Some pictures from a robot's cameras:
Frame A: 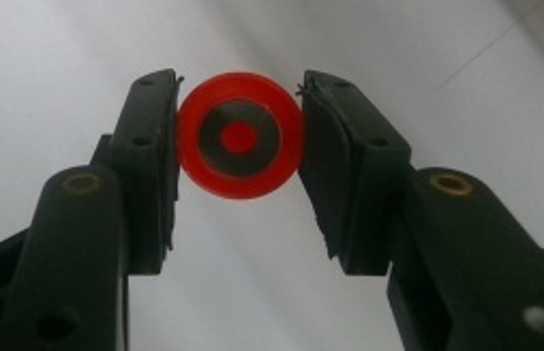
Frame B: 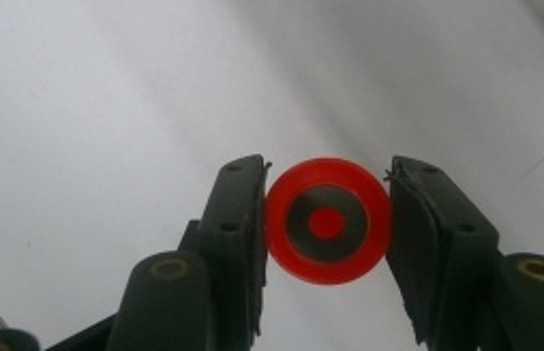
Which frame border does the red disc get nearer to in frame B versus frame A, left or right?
right

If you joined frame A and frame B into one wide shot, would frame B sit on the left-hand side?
yes

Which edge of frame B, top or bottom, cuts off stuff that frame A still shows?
bottom

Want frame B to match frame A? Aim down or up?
down

